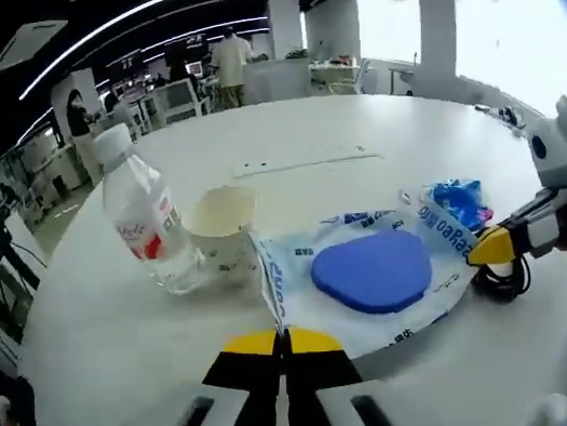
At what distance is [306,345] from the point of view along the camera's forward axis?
80mm

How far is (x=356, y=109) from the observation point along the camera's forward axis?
68.2cm

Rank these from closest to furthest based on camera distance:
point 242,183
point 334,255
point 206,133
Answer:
1. point 334,255
2. point 242,183
3. point 206,133

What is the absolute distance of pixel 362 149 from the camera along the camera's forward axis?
1.433 feet

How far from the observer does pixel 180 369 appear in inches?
6.14

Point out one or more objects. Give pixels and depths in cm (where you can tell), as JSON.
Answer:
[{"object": "black cable", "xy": [502, 279]}, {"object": "paper cup", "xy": [221, 226], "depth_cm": 18.0}, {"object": "tilted water bottle", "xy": [151, 226]}, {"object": "clear plastic pouch", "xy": [362, 279]}]

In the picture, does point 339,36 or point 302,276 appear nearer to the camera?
point 302,276

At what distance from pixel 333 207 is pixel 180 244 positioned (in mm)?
201

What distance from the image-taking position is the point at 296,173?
15.12 inches

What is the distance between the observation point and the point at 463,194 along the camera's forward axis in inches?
10.31

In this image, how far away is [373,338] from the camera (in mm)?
128

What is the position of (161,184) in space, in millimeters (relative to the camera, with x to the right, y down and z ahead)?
(-102, -25, 171)

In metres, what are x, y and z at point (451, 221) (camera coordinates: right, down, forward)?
(0.167, 0.005, 0.181)

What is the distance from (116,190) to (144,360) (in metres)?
0.165

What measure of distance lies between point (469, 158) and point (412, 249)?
42.2cm

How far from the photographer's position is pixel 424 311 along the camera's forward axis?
13.7 cm

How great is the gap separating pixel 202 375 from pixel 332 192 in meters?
0.285

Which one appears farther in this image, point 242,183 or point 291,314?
point 242,183
